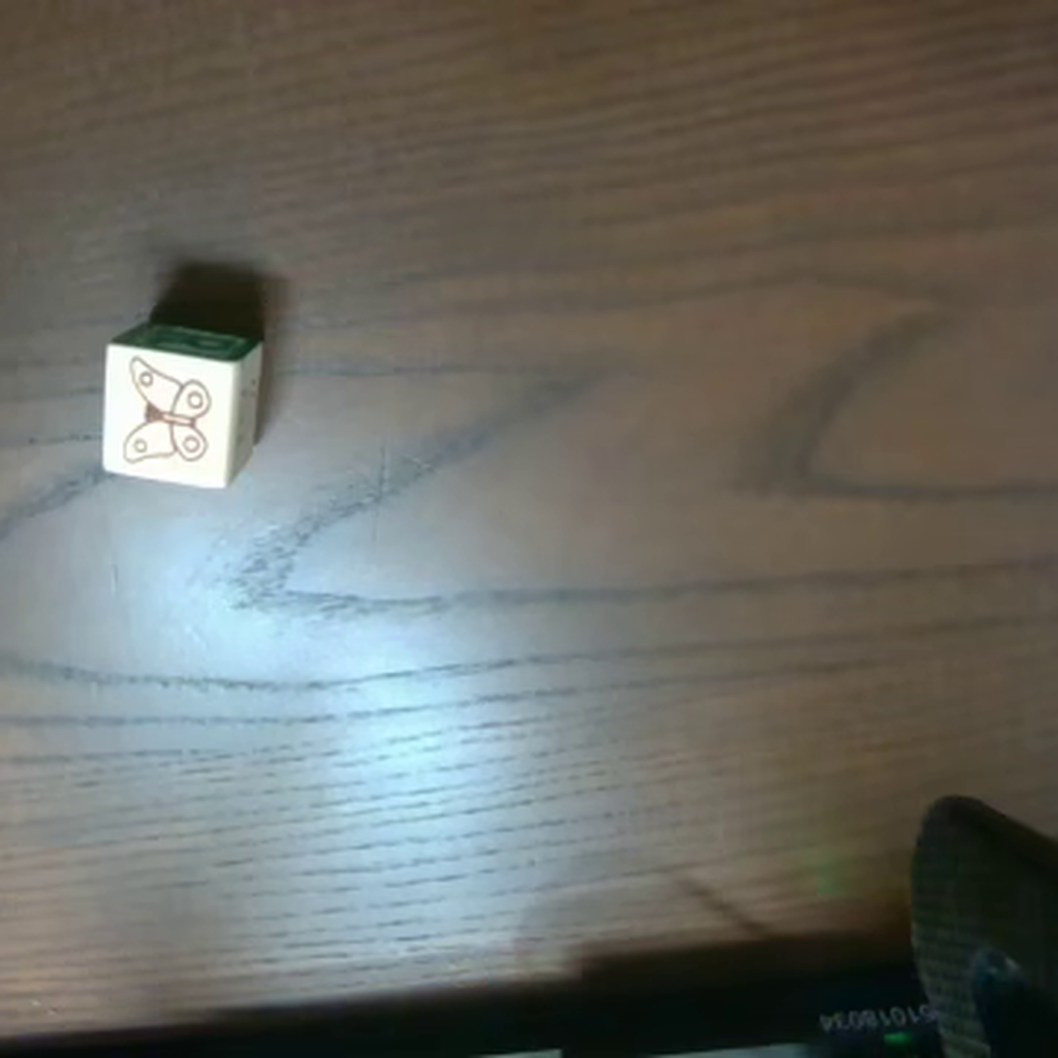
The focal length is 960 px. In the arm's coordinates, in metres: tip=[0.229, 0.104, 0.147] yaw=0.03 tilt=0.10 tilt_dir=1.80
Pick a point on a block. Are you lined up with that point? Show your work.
Block: at (183, 368)
Spot straight below the gripper: (447, 455)
Error right in the image ~ -0.058 m
Error up in the image ~ 0.027 m
Image right, in the arm's axes = (cos(yaw), sin(yaw)) = (cos(0.03), sin(0.03)) = (1.000, 0.030)
Image up, in the arm's axes = (-sin(yaw), cos(yaw)) = (-0.030, 1.000)
Move = error right * image right + error up * image up = -0.058 * (1.000, 0.030) + 0.027 * (-0.030, 1.000) = (-0.059, 0.025) m
Target = tip + move = (0.229, 0.104) + (-0.059, 0.025) = (0.170, 0.129) m
Distance to move = sqrt((-0.059)**2 + 0.025**2) = 0.064 m
Lined up (within 0.02 m)? 0.064 >= 0.02, so no
